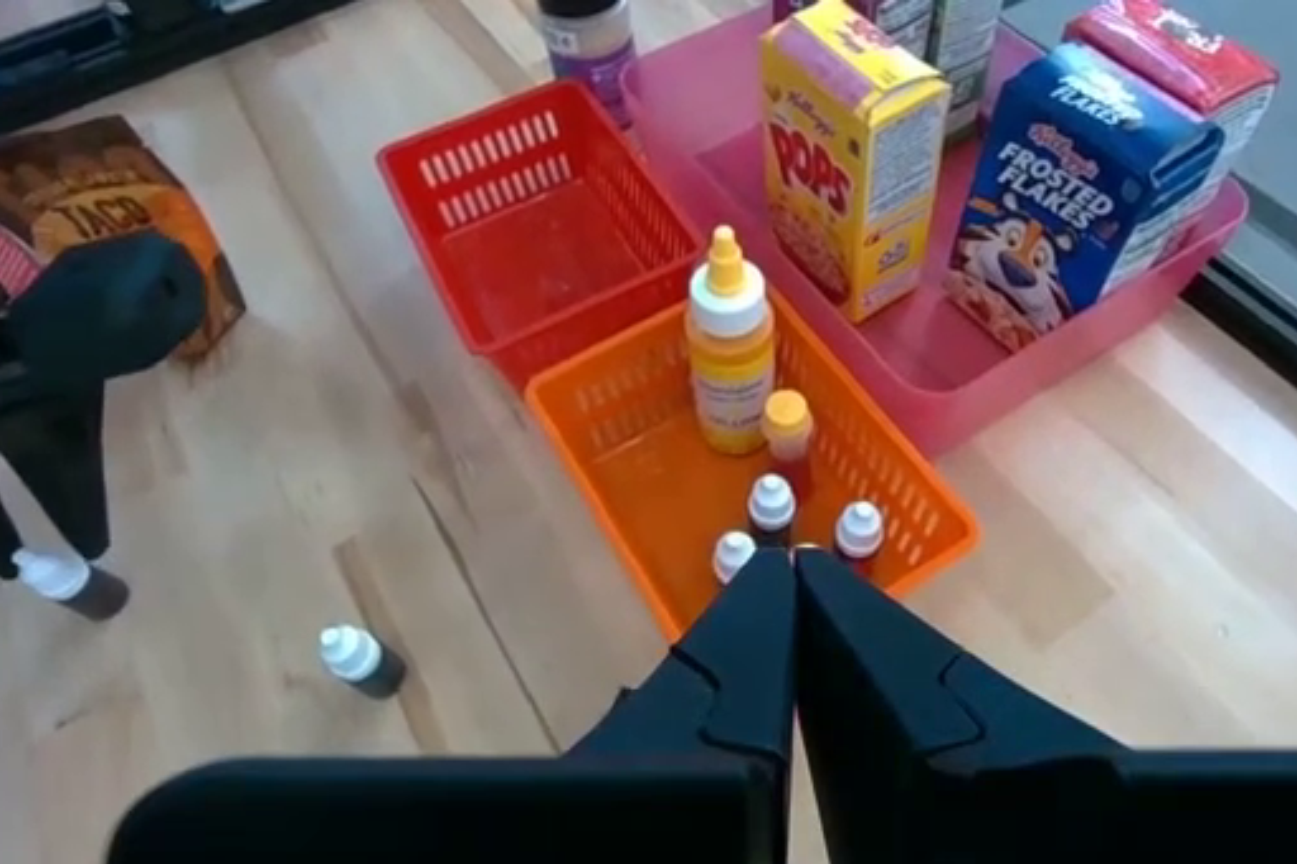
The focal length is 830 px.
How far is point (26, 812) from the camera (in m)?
0.312
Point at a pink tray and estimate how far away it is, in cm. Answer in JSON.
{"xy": [915, 340], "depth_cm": 39.9}
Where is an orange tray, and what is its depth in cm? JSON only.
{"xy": [611, 401], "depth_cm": 35.8}
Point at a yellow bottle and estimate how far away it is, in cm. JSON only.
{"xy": [728, 312], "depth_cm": 29.3}
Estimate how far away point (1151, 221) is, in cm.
29.8
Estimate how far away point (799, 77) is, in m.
0.327
